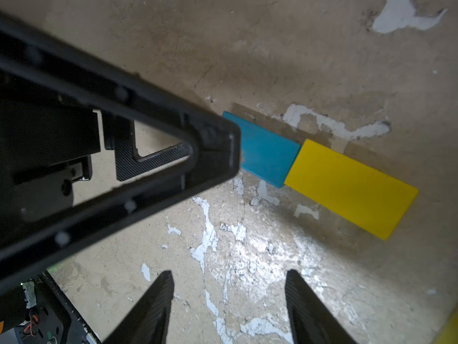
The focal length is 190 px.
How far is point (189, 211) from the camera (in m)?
0.175
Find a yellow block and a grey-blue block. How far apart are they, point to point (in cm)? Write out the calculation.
Yellow block: pixel (357, 191), depth ≈ 10.8 cm
Grey-blue block: pixel (269, 152), depth ≈ 12.8 cm
Difference in the image plane ≈ 5.0 cm
Depth difference = 12.8 - 10.8 = 2.0 cm
Straight-line distance = sqrt(difference in the image plane^2 + depth difference^2) = sqrt(5.0^2 + 2.0^2) = 5.4 cm
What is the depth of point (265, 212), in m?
0.146
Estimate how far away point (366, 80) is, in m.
0.117
